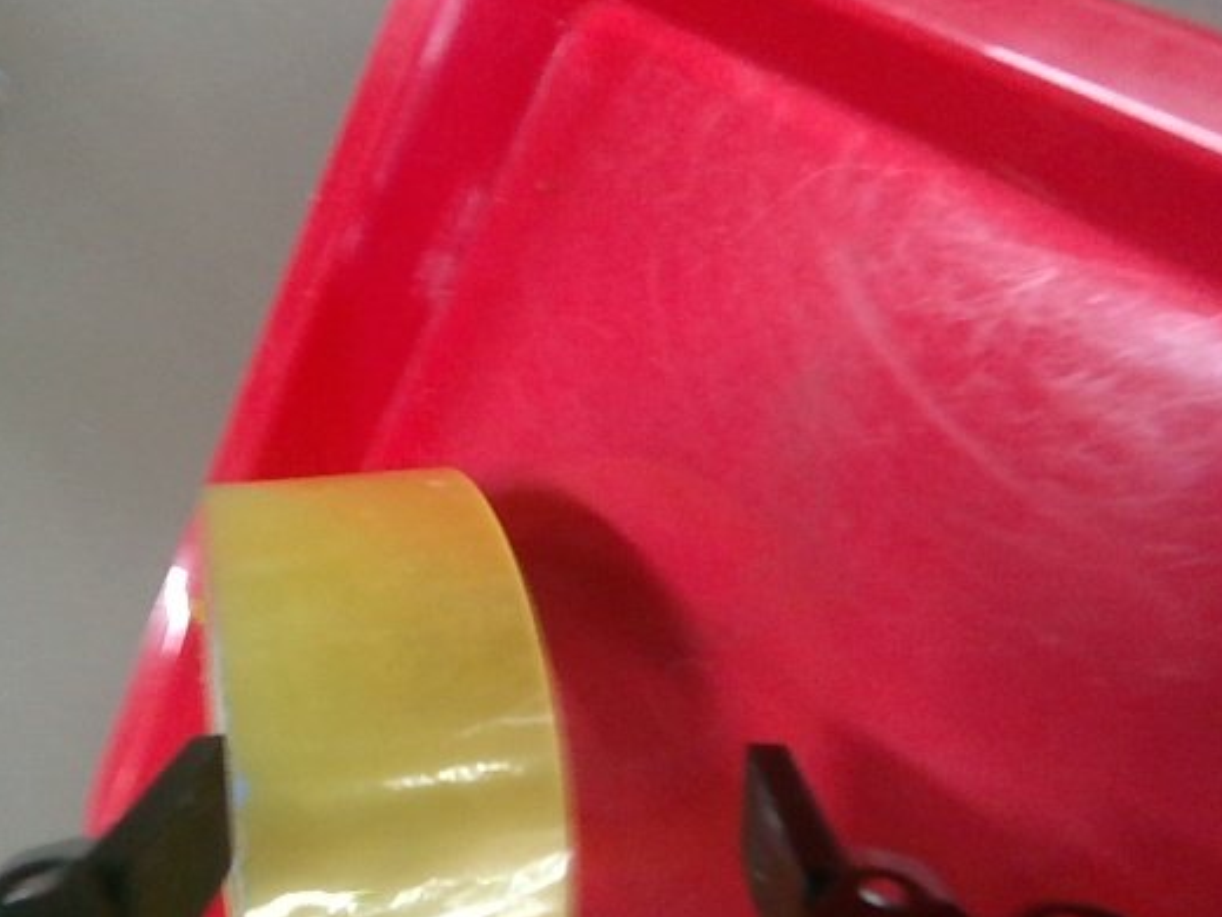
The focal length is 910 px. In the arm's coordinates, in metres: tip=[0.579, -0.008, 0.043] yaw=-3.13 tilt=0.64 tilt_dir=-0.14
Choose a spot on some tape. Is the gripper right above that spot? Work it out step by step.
Tape: pixel (391, 692)
Where the gripper would land: (498, 767)
Offset right in the image ≈ -0.005 m
Offset up in the image ≈ 0.018 m
Image right, in the arm's axes = (cos(yaw), sin(yaw)) = (cos(-3.13), sin(-3.13)) = (-1.000, -0.012)
Image up, in the arm's axes = (-sin(yaw), cos(yaw)) = (0.012, -1.000)
Move = offset right · image right + offset up · image up = -0.005 · (-1.000, -0.012) + 0.018 · (0.012, -1.000) = (0.005, -0.018) m
New position = tip + move = (0.579, -0.008) + (0.005, -0.018) = (0.584, -0.026) m
Length of the move = √(0.005² + (-0.018)²) = 0.019 m
Lined up (within 0.02 m)? 0.019 < 0.02, so yes
